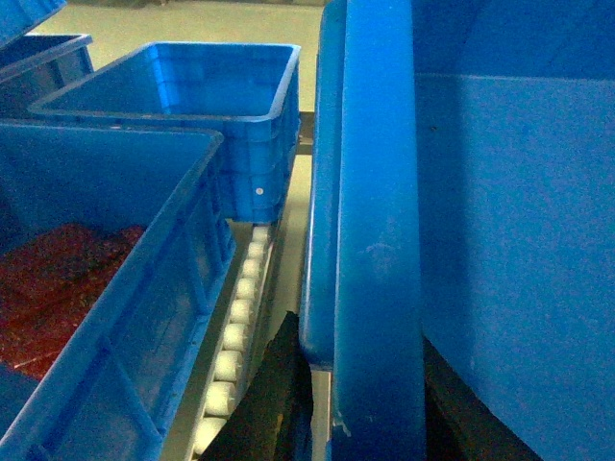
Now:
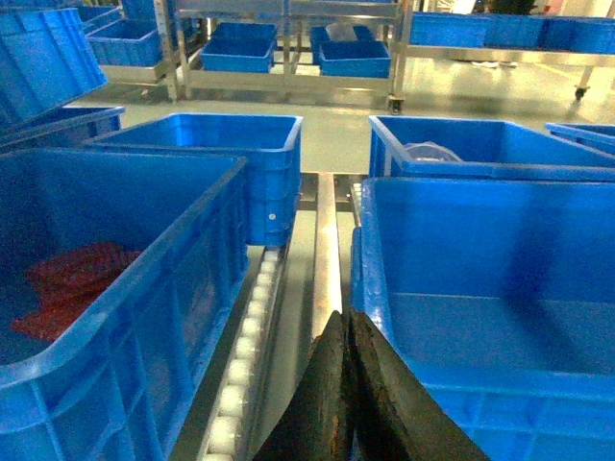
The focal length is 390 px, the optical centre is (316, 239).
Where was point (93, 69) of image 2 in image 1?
out of view
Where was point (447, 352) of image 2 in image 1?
hidden
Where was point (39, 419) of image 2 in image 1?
out of view
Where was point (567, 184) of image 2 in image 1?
out of view
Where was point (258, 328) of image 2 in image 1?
[240, 343]
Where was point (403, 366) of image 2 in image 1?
on the gripper
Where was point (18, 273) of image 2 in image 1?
out of view
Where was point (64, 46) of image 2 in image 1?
out of view
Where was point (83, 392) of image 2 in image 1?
out of view
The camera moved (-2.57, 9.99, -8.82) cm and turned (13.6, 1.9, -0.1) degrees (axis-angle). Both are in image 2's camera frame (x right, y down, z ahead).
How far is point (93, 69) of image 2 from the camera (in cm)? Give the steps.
Match in image 1: out of view, so can't triangulate
Estimated depth ≈ 89.8 cm
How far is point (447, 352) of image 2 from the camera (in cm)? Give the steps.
Match in image 1: hidden, so can't triangulate
Estimated depth ≈ 44.5 cm
